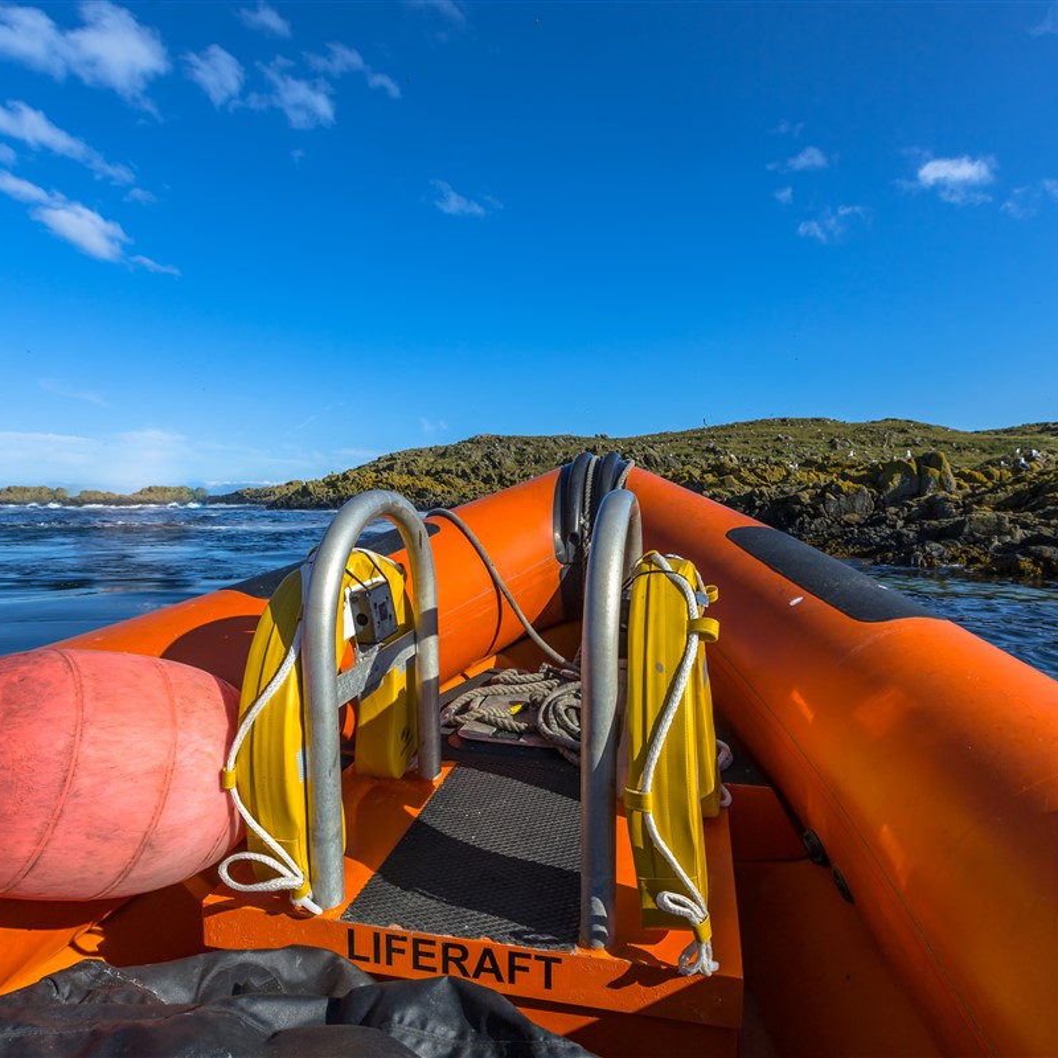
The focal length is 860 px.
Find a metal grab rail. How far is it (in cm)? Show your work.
Pixel: (605, 708)
Edge pixels: (591, 946), (616, 489)
Size in pixels = sqrt((616 - 591)**2 + (946 - 489)**2) = 458 px
Actual size ~ 56.0 cm
Depth = focal length * actual size / size in pixels = 860 * 56.0 / 458 = 105.2 cm
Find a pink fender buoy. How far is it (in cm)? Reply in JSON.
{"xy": [46, 776], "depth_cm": 100.5}
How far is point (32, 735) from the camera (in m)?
1.01
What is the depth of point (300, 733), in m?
1.13
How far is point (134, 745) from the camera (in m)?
1.06
